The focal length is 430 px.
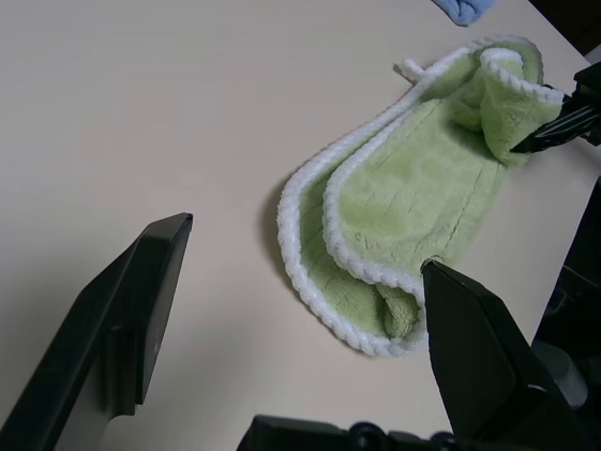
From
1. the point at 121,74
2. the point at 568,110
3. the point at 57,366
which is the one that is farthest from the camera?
the point at 568,110

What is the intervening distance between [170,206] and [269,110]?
103 millimetres

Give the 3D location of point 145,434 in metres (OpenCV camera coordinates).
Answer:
(-0.063, 0.085, 0.169)

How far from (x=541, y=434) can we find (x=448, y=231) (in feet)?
0.686

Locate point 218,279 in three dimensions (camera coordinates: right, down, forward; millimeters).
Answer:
(-42, 27, 213)

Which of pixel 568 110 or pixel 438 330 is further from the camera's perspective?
pixel 568 110

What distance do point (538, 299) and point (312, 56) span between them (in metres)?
0.254

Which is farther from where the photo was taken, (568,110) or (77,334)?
(568,110)

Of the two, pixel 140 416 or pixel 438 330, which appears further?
pixel 140 416

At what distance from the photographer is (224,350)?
0.199 meters

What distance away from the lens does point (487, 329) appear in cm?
9.3

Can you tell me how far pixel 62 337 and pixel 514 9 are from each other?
693mm

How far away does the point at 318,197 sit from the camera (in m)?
0.254

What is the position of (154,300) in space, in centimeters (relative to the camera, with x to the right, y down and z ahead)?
(-2.9, 1.5, 8.2)

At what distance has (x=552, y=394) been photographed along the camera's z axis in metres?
0.079

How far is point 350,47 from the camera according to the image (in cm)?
36.3

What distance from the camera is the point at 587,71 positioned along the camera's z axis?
0.366m

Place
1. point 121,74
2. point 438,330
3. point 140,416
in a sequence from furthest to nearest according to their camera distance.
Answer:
point 121,74 > point 140,416 > point 438,330

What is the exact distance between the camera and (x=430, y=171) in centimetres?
30.8

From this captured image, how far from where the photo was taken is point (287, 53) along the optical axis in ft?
1.050

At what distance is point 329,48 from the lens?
34.8 cm

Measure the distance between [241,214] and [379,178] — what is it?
0.095m
